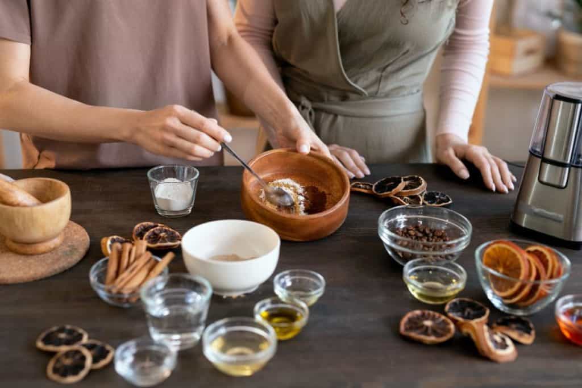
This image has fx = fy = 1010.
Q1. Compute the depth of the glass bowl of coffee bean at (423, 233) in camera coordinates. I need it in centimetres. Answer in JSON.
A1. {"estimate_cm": 145.2}

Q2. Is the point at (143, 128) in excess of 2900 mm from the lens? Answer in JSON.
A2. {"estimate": false}

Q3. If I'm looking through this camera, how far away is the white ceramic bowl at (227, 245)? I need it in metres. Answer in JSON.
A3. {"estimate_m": 1.407}

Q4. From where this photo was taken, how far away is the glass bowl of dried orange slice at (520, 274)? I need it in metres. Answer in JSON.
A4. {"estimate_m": 1.311}

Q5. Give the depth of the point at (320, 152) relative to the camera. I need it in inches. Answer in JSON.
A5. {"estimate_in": 63.0}

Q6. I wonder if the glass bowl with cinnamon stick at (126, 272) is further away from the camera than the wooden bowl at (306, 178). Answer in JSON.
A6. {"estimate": false}

